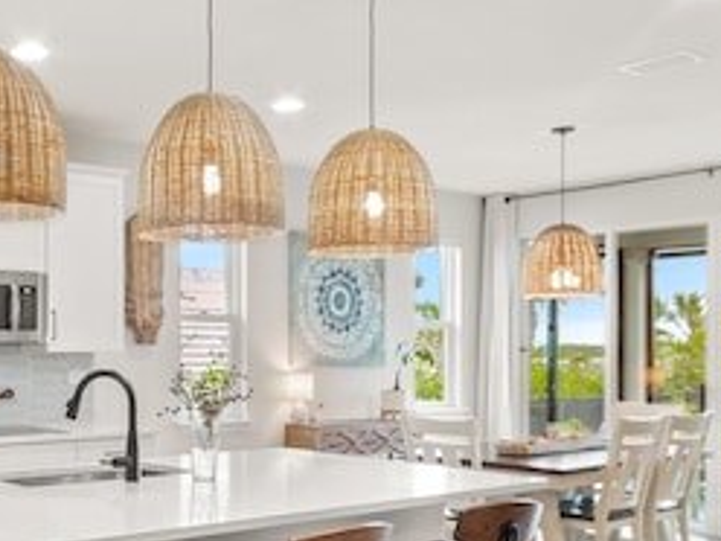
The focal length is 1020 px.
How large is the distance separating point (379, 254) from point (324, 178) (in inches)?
12.0

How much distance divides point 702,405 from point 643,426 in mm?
2216

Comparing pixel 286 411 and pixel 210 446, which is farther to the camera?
pixel 286 411

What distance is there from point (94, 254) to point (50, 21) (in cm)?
188

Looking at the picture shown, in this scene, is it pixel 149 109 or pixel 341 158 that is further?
pixel 149 109

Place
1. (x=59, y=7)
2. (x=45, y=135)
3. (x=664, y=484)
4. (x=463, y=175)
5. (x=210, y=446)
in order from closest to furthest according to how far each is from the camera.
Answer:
(x=45, y=135)
(x=210, y=446)
(x=59, y=7)
(x=664, y=484)
(x=463, y=175)

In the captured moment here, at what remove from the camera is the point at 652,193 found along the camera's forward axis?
8.13 metres

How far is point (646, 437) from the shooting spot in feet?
18.9

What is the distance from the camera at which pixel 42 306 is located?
529cm

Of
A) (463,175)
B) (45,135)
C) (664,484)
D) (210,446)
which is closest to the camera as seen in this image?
(45,135)

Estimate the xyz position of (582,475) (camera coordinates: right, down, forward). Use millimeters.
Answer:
(1106, 1060, 5492)

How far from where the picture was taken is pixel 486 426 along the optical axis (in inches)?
338

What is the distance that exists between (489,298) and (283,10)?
5.18 meters

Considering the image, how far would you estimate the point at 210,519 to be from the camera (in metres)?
2.54

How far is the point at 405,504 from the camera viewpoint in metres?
3.00

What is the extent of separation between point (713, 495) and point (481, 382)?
194 centimetres

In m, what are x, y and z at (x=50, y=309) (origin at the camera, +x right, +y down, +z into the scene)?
(-1.68, 0.21, 5.34)

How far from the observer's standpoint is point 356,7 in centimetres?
399

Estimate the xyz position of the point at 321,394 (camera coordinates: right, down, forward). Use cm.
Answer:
(-30, 89, 735)

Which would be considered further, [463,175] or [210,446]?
[463,175]

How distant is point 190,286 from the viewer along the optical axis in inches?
260

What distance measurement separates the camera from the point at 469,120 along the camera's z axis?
6033 millimetres

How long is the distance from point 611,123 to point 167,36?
2.99 m
